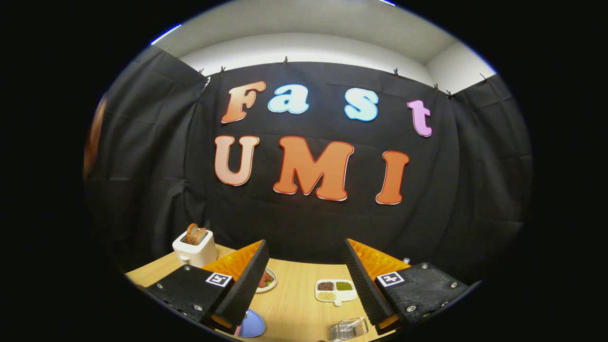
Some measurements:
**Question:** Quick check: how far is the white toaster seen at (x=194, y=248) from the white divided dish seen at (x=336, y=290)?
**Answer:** ~52.0 cm.

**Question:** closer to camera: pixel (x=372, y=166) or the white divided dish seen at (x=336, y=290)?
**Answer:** The white divided dish seen at (x=336, y=290).

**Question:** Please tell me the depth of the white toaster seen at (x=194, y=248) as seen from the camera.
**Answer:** ~35.5 cm.

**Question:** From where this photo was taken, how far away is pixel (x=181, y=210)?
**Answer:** ~80.5 cm.

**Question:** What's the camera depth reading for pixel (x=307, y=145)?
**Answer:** ~72.7 cm.

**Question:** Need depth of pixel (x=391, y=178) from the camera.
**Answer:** ~69.3 cm.

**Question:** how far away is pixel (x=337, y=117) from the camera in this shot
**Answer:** ~70.9 cm.

